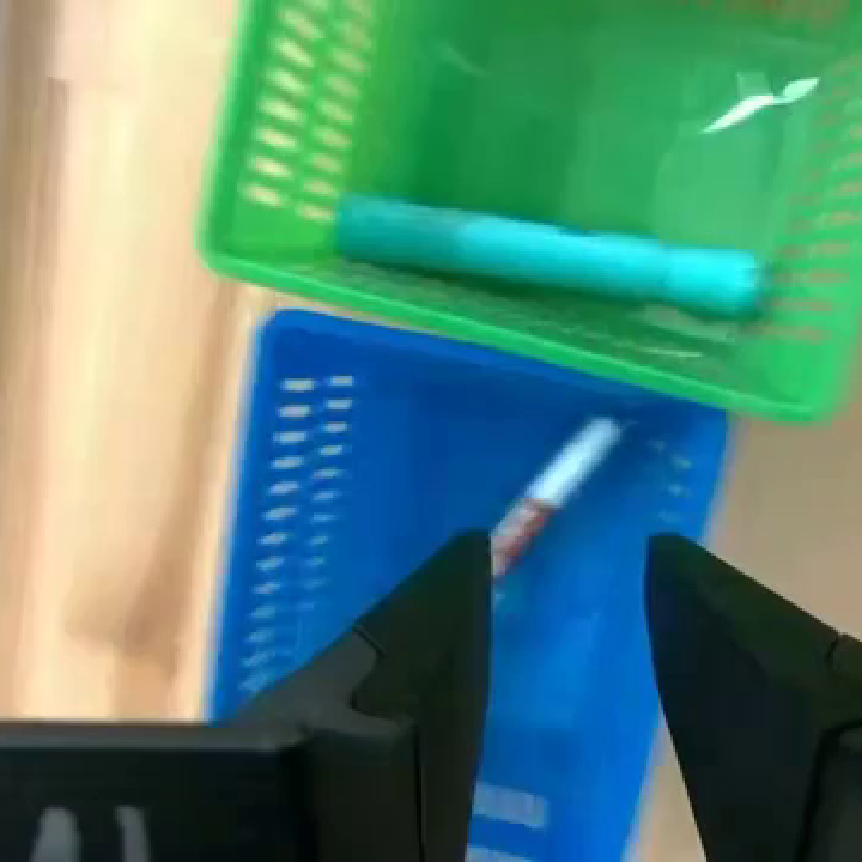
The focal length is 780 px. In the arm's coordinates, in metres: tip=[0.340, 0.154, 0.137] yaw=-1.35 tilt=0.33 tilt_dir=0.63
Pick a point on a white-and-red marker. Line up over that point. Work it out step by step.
White-and-red marker: at (554, 492)
Going straight down, the gripper lands at: (601, 483)
Offset right in the image ≈ -0.014 m
Offset up in the image ≈ -0.002 m
Image right, in the arm's axes = (cos(yaw), sin(yaw)) = (cos(-1.35), sin(-1.35)) = (0.219, -0.976)
Image up, in the arm's axes = (-sin(yaw), cos(yaw)) = (0.976, 0.219)
Move = offset right * image right + offset up * image up = -0.014 * (0.219, -0.976) + (-0.002) * (0.976, 0.219) = (-0.005, 0.013) m
Target = tip + move = (0.340, 0.154) + (-0.005, 0.013) = (0.335, 0.167) m
Length of the move = sqrt((-0.005)^2 + 0.013^2) = 0.014 m
Lined up before the move (within 0.02 m)? 0.014 < 0.02, so yes
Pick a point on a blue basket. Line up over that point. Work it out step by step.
Blue basket: at (314, 530)
Going straight down, the gripper lands at: (601, 483)
Offset right in the image ≈ -0.084 m
Offset up in the image ≈ -0.013 m
Image right, in the arm's axes = (cos(yaw), sin(yaw)) = (cos(-1.35), sin(-1.35)) = (0.219, -0.976)
Image up, in the arm's axes = (-sin(yaw), cos(yaw)) = (0.976, 0.219)
Move = offset right * image right + offset up * image up = -0.084 * (0.219, -0.976) + (-0.013) * (0.976, 0.219) = (-0.031, 0.079) m
Target = tip + move = (0.340, 0.154) + (-0.031, 0.079) = (0.309, 0.233) m
Length of the move = sqrt((-0.031)^2 + 0.079^2) = 0.085 m
Lined up before the move (within 0.02 m)? 0.085 >= 0.02, so no
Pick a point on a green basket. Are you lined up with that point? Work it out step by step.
Green basket: at (255, 226)
Going straight down, the gripper lands at: (601, 483)
Offset right in the image ≈ -0.085 m
Offset up in the image ≈ 0.069 m
Image right, in the arm's axes = (cos(yaw), sin(yaw)) = (cos(-1.35), sin(-1.35)) = (0.219, -0.976)
Image up, in the arm's axes = (-sin(yaw), cos(yaw)) = (0.976, 0.219)
Move = offset right * image right + offset up * image up = -0.085 * (0.219, -0.976) + 0.069 * (0.976, 0.219) = (0.049, 0.098) m
Target = tip + move = (0.340, 0.154) + (0.049, 0.098) = (0.389, 0.252) m
Length of the move = sqrt(0.049^2 + 0.098^2) = 0.110 m
Lined up (within 0.02 m)? 0.110 >= 0.02, so no
